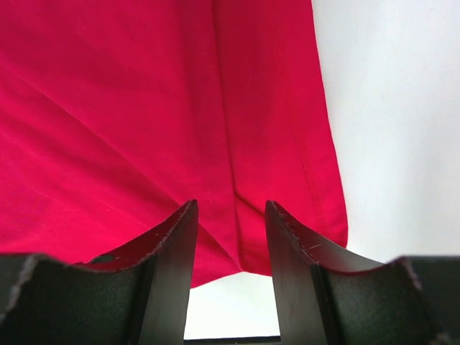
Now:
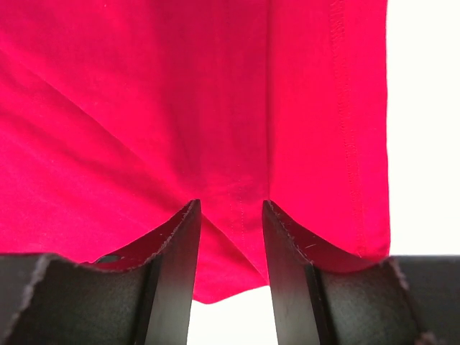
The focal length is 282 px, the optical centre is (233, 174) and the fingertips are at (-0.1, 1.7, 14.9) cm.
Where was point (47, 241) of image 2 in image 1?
[44, 231]
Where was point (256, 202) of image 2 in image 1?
[222, 192]
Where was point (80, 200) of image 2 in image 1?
[73, 193]
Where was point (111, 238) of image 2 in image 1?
[101, 229]
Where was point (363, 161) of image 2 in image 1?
[313, 153]
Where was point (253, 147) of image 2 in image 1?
[216, 145]
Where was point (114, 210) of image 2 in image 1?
[103, 203]
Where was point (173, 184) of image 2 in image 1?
[153, 179]
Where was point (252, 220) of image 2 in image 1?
[220, 208]
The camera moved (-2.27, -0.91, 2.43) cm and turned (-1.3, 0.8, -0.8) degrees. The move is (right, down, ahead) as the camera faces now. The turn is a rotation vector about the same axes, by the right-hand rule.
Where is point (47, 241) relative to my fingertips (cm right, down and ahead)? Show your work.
Same point in image 1: (44, 231)
Lens distortion: small
Corrected for the turn = (44, 231) rotated by (1.3, -0.8, 0.8) degrees = (38, 222)
Parallax in y = 222 - 241 = -19 px
Pixels from centre = 222 - 174 = 48 px
Depth = (focal length * move down - pixels from centre * move ahead) / parallax = (282 * (-0.91) - 48 * 2.43) / (-19) = (-256.62 - 116.64) / (-19) = -373.26 / (-19) = 19.6 cm
Right of the camera ~ -13.1 cm
Down from the camera ~ 4.7 cm
From the fingertips = (right, down, depth) - fingertips = (-13.1, 4.7, 19.6) - (-0.1, 1.7, 14.9) = (-13.0, 3.0, 4.7) cm
Is that point where the fingertips would close? no
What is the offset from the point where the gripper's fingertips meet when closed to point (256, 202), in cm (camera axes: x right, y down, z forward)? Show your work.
Same point in image 1: (222, 192)
Lens distortion: small
Corrected for the turn = (222, 192) rotated by (1.3, -0.8, 0.8) degrees = (218, 185)
Parallax in x = 218 - 256 = -38 px
Pixels from centre = 218 - 233 = -15 px
Depth = (focal length * move right - pixels from centre * move ahead) / parallax = (282 * (-2.27) - (-15) * 2.43) / (-38) = (-640.14 - (-36.45)) / (-38) = -603.69 / (-38) = 15.9 cm
Right of the camera = (x - centre x) * depth / focal length = (256 - 233) * 15.9 / 282 = 1.3 cm
Down from the camera = (y - centre y) * depth / focal length = (202 - 174) * 15.9 / 282 = 1.6 cm
From the fingertips = (right, down, depth) - fingertips = (1.3, 1.6, 15.9) - (-0.1, 1.7, 14.9) = (1.4, -0.1, 1.0) cm
Is that point where the fingertips would close? maybe
